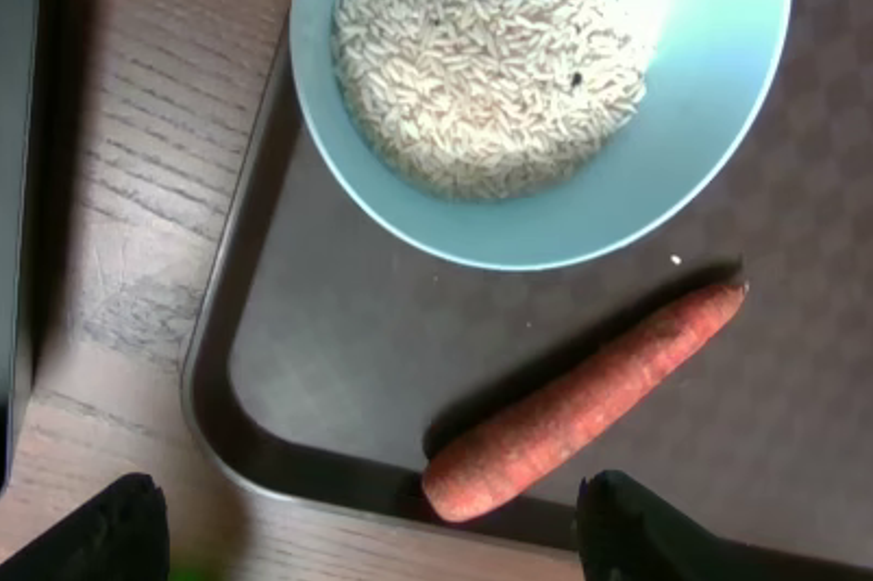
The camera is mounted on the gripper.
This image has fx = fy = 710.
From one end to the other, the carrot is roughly 13 cm.
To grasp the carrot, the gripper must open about 2 cm.
